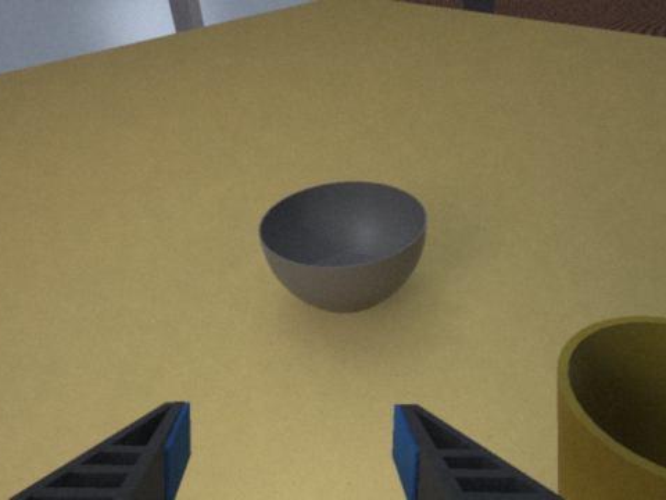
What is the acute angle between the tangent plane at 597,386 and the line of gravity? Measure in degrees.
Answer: 8 degrees
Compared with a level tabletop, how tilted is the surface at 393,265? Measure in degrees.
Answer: 85 degrees
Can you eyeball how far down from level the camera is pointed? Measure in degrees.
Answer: 33 degrees
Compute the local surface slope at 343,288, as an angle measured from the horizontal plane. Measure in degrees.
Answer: 79 degrees
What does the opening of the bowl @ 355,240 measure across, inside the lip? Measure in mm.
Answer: 97 millimeters
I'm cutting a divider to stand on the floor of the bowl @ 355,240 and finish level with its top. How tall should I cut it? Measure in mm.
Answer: 45 millimeters
